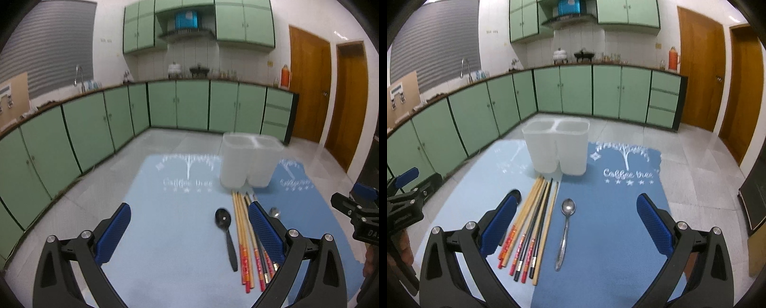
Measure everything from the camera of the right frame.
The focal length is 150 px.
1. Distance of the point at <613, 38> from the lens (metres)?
1.64
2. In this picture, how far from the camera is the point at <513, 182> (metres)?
0.35
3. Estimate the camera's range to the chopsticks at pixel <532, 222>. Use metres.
0.26
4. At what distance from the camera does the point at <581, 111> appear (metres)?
2.03
